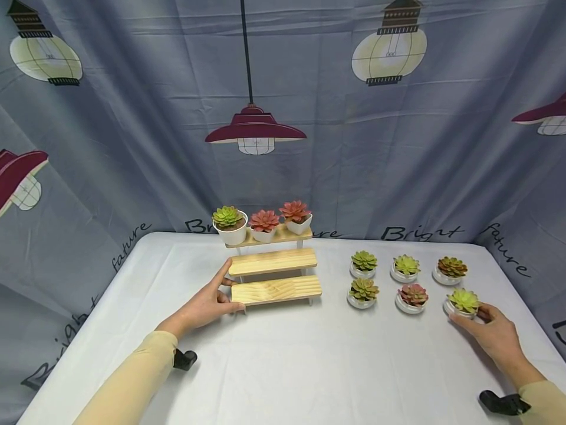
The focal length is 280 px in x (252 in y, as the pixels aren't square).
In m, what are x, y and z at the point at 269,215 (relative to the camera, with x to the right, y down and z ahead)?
(-0.029, 0.008, 0.589)

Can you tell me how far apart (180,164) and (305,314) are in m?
0.474

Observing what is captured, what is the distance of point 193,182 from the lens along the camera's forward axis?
66.8 cm

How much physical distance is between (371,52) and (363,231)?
488mm

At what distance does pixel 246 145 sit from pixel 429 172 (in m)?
0.411

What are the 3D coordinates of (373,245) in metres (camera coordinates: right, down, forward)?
(0.257, 0.104, 0.798)

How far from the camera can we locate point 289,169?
2.092ft

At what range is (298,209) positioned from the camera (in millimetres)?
590

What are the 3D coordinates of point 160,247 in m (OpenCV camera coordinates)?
(-0.355, 0.111, 0.791)

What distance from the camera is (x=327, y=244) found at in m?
0.802

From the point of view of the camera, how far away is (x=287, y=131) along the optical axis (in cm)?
56.0

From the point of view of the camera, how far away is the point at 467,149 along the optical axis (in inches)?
23.18

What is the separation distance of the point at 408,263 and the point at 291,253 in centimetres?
28.2

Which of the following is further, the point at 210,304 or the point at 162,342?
the point at 210,304

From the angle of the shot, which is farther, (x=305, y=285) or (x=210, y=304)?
(x=305, y=285)

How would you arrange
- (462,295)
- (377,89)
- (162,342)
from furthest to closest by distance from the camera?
(462,295) → (377,89) → (162,342)

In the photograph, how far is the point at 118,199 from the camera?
0.721 meters

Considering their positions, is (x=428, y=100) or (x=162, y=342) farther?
(x=428, y=100)

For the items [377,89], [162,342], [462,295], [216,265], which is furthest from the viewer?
[216,265]

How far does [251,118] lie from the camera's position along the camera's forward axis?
53.7cm

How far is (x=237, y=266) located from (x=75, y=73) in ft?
1.645

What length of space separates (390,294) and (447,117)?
43.6cm

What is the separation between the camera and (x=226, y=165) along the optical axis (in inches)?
24.14
